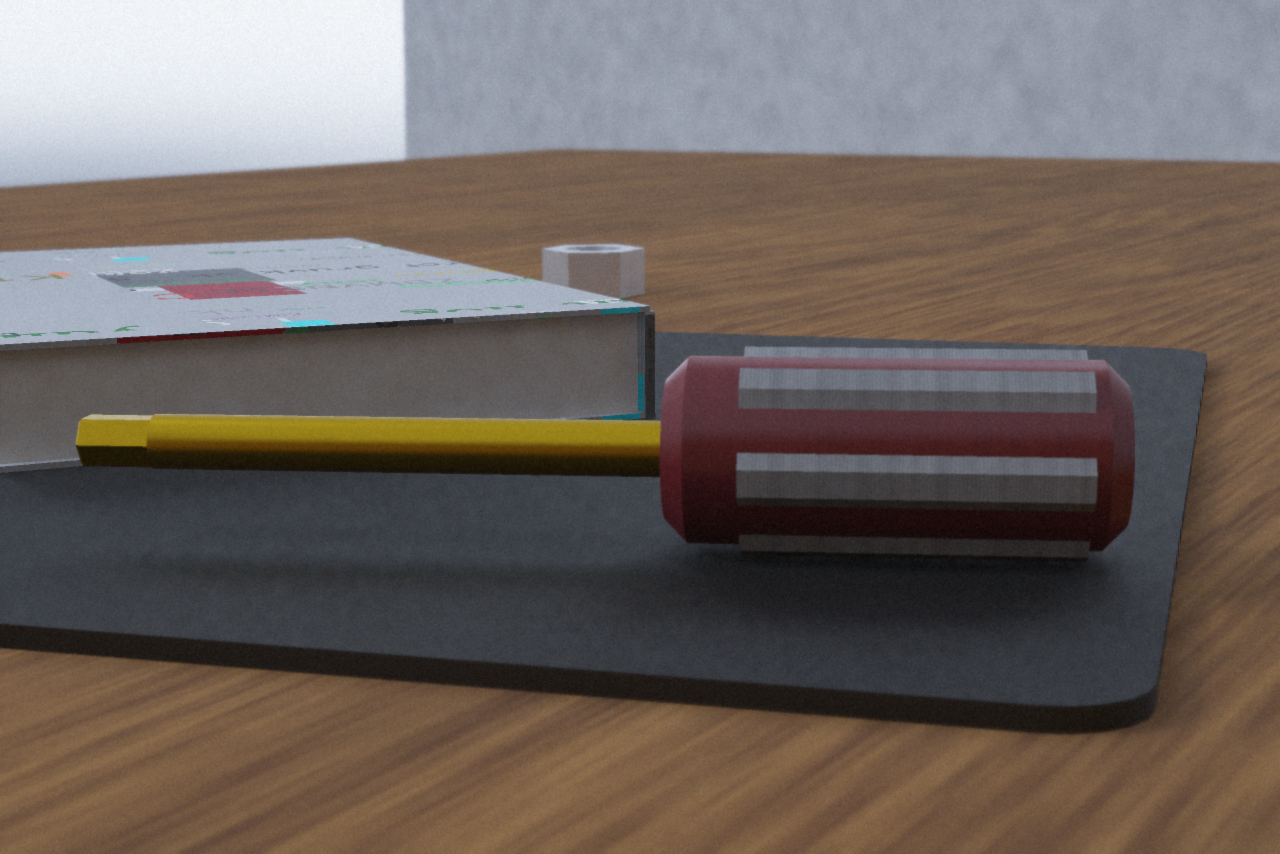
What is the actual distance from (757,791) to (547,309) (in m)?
0.188

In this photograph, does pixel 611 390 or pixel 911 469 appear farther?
pixel 611 390

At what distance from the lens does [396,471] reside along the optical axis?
0.907ft

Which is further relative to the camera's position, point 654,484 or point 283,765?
point 654,484

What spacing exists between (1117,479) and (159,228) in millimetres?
670

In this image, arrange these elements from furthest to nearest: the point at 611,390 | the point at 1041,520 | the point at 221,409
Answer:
the point at 611,390
the point at 221,409
the point at 1041,520

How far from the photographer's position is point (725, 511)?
0.263 m

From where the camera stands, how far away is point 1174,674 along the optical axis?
8.98 inches

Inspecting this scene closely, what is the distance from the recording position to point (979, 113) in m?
3.784

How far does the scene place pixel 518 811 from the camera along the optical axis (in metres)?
0.187

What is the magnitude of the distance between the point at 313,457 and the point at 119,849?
0.336 ft

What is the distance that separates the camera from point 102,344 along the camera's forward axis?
333 millimetres

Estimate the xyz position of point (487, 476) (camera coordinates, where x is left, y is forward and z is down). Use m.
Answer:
(0.024, 0.325, 0.008)

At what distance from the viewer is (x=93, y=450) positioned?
279mm

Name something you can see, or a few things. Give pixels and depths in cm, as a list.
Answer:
- screwdriver (765,451): 26.0 cm

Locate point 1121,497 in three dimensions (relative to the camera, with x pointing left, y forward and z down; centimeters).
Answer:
(-5.9, 25.8, 0.9)

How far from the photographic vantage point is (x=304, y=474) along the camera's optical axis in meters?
0.327

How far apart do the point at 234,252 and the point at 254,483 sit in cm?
17.7
